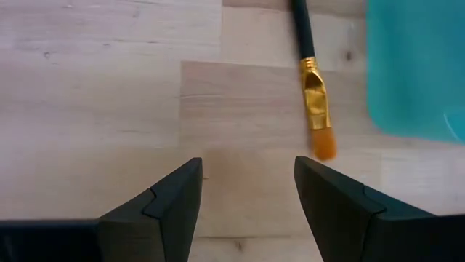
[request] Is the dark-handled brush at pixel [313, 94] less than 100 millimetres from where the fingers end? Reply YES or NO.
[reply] YES
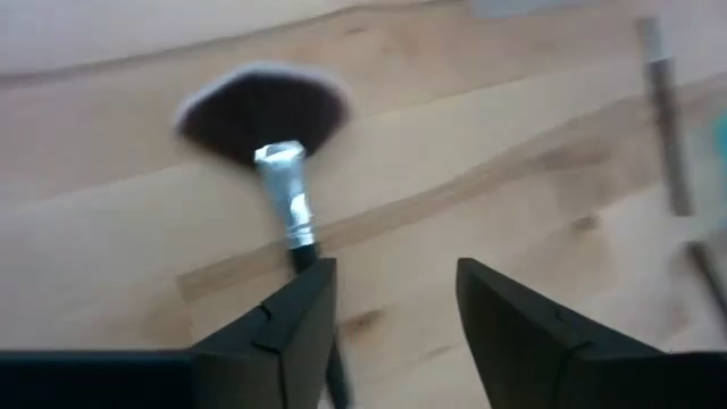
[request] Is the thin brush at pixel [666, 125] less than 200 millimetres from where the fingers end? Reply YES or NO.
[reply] NO
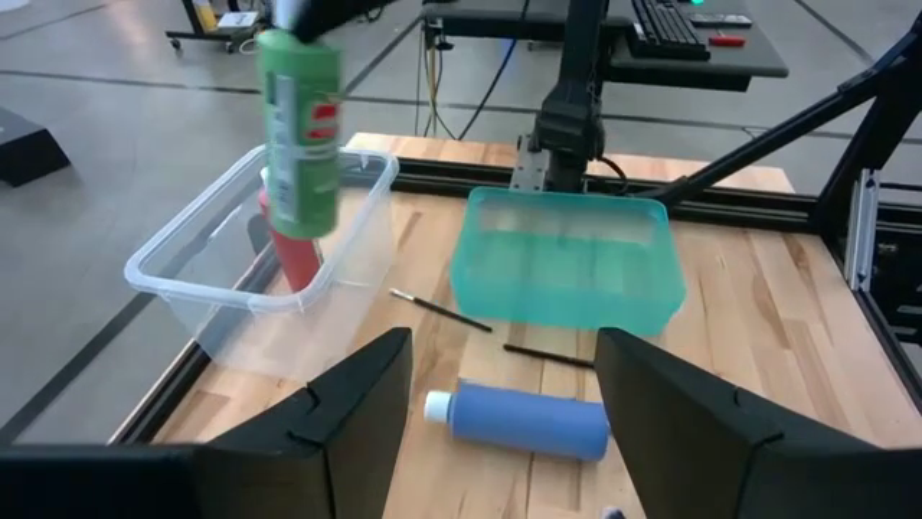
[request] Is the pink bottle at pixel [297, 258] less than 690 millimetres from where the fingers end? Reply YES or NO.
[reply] YES
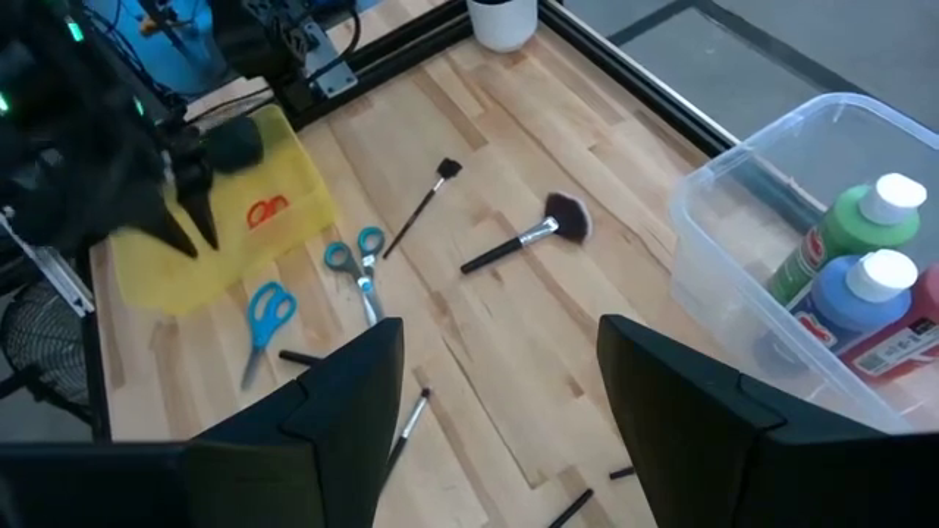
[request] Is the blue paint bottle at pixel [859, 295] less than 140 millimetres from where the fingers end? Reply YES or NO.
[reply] NO
